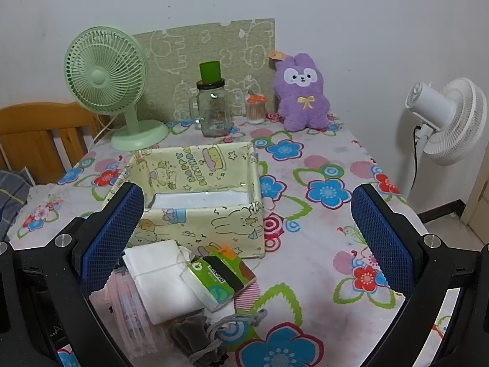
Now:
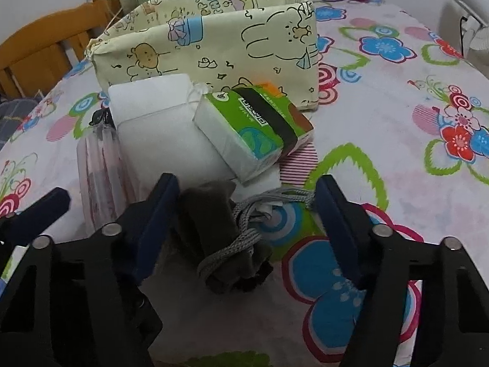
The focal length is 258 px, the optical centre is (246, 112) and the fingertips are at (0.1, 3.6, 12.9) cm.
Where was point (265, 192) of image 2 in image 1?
[225, 317]
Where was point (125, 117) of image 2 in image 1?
[140, 271]
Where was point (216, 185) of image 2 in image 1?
[196, 319]
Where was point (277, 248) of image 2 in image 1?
[232, 345]
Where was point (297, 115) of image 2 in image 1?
[245, 270]
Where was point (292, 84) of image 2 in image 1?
[245, 246]
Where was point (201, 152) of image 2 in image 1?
[186, 294]
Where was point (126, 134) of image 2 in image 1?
[141, 283]
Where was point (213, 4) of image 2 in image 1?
[191, 162]
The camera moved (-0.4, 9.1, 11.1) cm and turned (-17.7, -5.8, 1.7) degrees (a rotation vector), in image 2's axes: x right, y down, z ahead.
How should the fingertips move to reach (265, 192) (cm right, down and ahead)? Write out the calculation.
Same point in image 1: (225, 317)
Lens distortion: too large to triangulate
Depth by eye: about 14.7 cm
Right of the camera = (x - centre x) * depth / focal length = (265 - 246) * 14.7 / 258 = 1.1 cm
Down from the camera = (y - centre y) * depth / focal length = (192 - 112) * 14.7 / 258 = 4.6 cm
From the fingertips = (right, down, depth) - fingertips = (1.1, 4.6, 14.7) - (0.1, 3.6, 12.9) = (1.0, 1.0, 1.8) cm
Between the fingers? maybe
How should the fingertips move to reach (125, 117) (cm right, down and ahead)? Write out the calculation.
Same point in image 1: (140, 271)
Lens distortion: too large to triangulate
Depth by eye: about 15.3 cm
Right of the camera: about -7.8 cm
Down from the camera: about 0.3 cm
From the fingertips = (right, down, depth) - fingertips = (-7.8, 0.3, 15.3) - (0.1, 3.6, 12.9) = (-7.9, -3.3, 2.4) cm
Between the fingers? no
